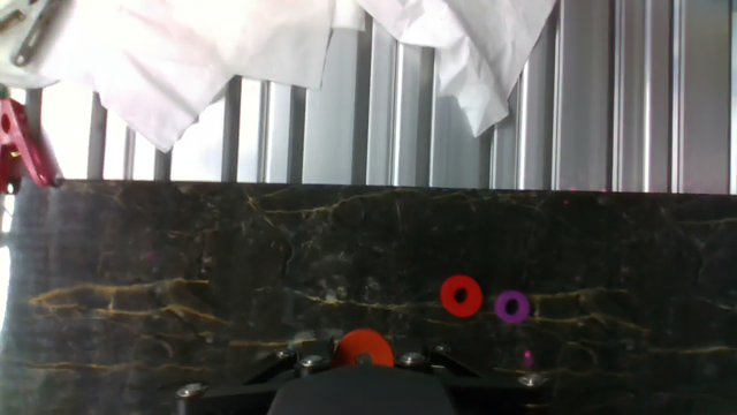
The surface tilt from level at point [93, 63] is 6 degrees.
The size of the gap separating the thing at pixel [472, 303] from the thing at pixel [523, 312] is 0.8 centimeters.
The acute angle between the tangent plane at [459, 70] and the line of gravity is 32 degrees.
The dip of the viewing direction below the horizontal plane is 85 degrees.
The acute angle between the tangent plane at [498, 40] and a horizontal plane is 6 degrees.
